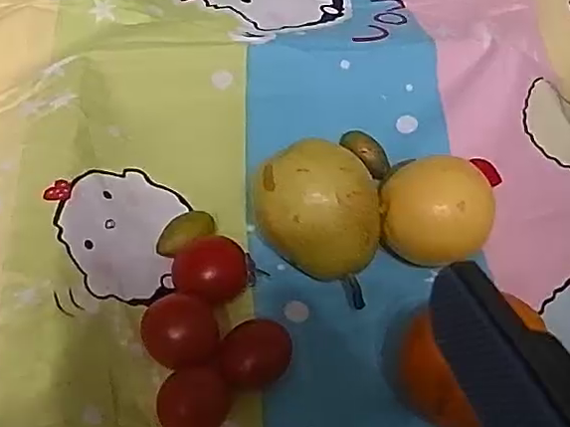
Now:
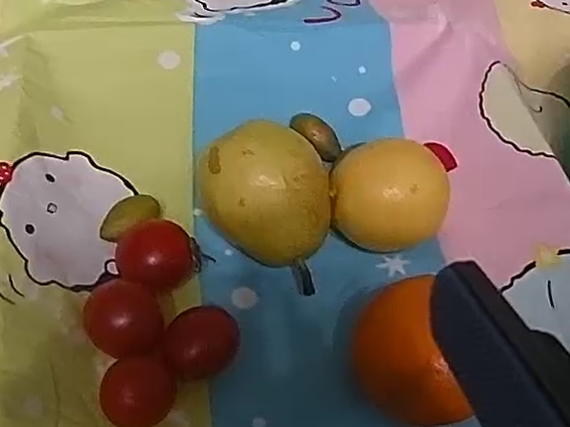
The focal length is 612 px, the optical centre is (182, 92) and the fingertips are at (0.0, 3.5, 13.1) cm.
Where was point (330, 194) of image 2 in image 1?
[380, 210]
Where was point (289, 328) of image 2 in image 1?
[340, 341]
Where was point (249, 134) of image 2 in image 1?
[303, 152]
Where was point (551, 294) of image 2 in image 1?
out of view
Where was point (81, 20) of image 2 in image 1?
[134, 40]
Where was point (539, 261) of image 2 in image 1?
out of view
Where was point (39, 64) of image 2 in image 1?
[95, 83]
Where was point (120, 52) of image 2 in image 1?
[174, 71]
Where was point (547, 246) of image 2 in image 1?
out of view
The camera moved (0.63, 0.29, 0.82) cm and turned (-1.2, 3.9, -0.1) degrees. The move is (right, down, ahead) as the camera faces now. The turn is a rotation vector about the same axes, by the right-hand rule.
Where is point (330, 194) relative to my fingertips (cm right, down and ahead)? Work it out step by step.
Match in image 1: (380, 210)
Lens distortion: too large to triangulate
Estimated depth: about 26.7 cm
Right of the camera: about 6.7 cm
Down from the camera: about 4.6 cm
Offset = (right, down, depth) - fingertips = (6.7, 4.6, 26.7) - (0.0, 3.5, 13.1) = (6.7, 1.1, 13.6) cm
Is that point where the fingertips would close? no
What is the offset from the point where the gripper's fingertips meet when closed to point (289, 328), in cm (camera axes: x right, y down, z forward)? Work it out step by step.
Match in image 1: (340, 341)
Lens distortion: too large to triangulate
Estimated depth: about 24.9 cm
Right of the camera: about 4.7 cm
Down from the camera: about 10.3 cm
Offset = (right, down, depth) - fingertips = (4.7, 10.3, 24.9) - (0.0, 3.5, 13.1) = (4.7, 6.8, 11.8) cm
Is that point where the fingertips would close? no
